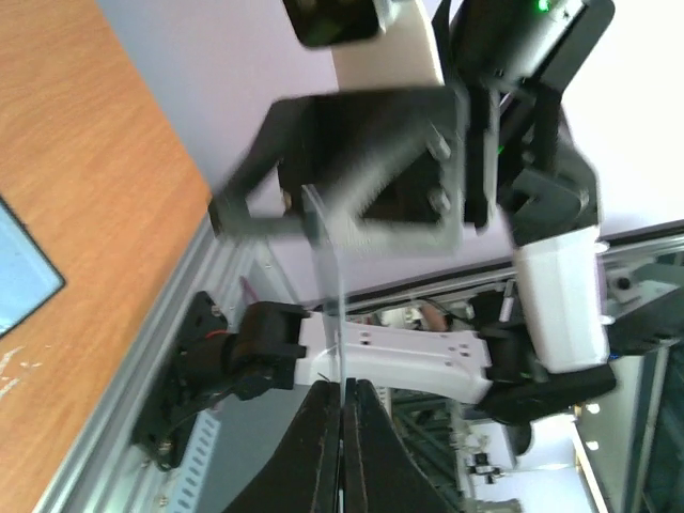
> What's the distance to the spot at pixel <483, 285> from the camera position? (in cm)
75.6
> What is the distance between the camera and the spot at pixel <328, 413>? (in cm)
7.7
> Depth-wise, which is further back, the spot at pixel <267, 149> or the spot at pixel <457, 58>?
spot at pixel <457, 58>
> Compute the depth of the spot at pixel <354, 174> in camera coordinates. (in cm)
12.9
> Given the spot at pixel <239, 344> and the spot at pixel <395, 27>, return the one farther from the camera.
spot at pixel <239, 344>
